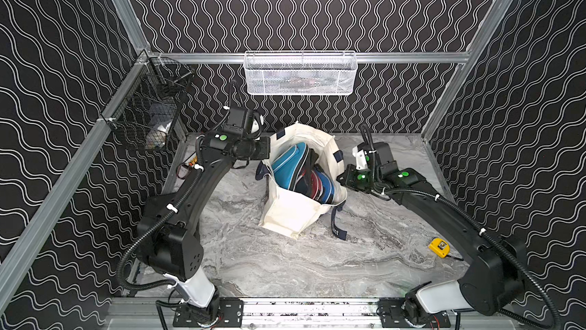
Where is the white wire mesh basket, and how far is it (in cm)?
(301, 72), 129.6 cm
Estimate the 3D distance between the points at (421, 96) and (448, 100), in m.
0.107
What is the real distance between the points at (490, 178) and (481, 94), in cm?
29.9
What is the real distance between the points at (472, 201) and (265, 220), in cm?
76.4
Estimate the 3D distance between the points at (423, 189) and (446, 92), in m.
0.722
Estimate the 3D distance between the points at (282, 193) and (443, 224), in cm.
39.7
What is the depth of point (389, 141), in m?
1.203
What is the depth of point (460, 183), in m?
1.022
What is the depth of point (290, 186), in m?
0.772
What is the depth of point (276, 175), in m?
0.896
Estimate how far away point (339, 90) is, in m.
0.926
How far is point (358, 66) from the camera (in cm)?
87.9
